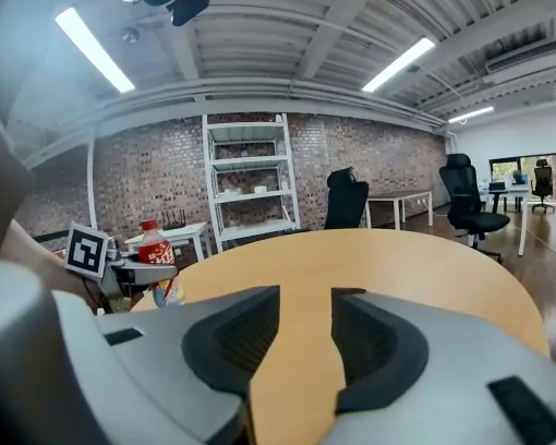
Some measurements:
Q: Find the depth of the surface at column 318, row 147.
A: 249 cm.
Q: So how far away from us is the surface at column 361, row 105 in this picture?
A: 231 cm.
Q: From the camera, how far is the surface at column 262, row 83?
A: 178 cm.
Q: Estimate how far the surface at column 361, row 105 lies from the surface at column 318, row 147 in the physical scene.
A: 124 cm.
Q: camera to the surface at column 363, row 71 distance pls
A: 178 cm.
